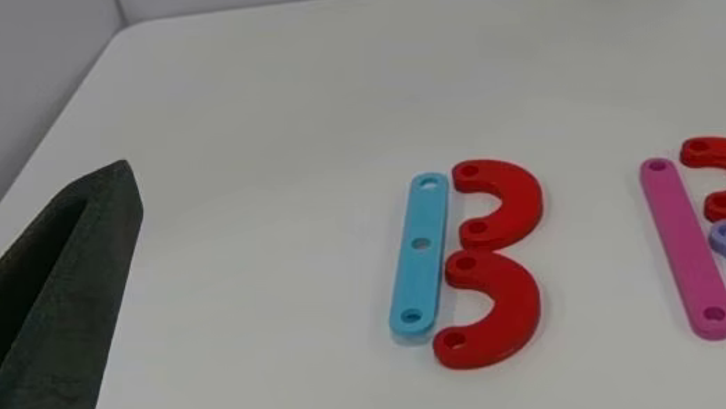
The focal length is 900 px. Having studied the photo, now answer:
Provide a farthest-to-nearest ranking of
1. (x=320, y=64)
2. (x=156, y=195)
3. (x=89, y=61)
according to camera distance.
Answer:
(x=89, y=61), (x=320, y=64), (x=156, y=195)

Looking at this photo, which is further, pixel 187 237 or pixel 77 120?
pixel 77 120

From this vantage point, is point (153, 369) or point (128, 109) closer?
point (153, 369)

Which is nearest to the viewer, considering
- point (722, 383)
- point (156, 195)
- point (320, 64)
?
point (722, 383)

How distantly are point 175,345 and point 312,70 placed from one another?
0.261m

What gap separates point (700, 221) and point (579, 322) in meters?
0.087

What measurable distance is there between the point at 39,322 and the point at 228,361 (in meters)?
0.314

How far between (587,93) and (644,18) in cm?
10.3

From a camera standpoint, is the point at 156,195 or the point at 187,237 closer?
the point at 187,237

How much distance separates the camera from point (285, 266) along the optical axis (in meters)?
0.448

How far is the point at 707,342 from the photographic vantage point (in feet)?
1.153

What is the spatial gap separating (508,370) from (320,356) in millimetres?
83

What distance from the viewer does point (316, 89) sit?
596 millimetres

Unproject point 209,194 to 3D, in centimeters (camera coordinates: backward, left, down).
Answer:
(-51.5, 8.6, -0.6)

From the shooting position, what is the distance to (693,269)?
378 mm

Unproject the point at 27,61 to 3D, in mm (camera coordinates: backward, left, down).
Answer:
(-618, 224, -95)

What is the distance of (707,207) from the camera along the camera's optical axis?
0.411m

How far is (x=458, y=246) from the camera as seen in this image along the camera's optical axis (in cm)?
43.2

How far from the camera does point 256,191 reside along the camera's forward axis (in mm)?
508

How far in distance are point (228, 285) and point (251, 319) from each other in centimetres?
3.0

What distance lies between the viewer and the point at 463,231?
0.431 m

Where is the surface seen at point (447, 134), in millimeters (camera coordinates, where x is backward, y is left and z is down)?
(-518, -49, -40)

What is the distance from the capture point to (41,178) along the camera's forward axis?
1.861ft
